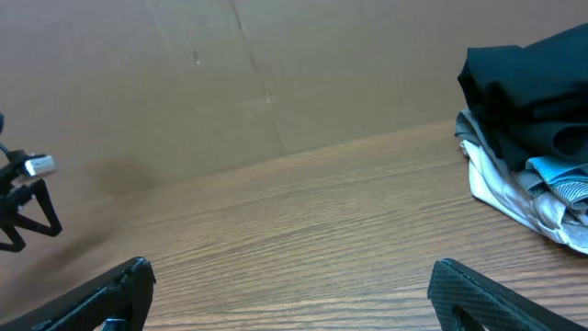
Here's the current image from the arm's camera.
What's the distance to the surface at column 113, row 199 from the camera position?
Answer: Around 70.7 cm.
What depth would a depth sensor at the camera report for the brown cardboard wall at column 230, row 74?
Answer: Around 56.9 cm.
How far back from the lens is the surface at column 110, row 23?
Answer: Around 52.8 cm.
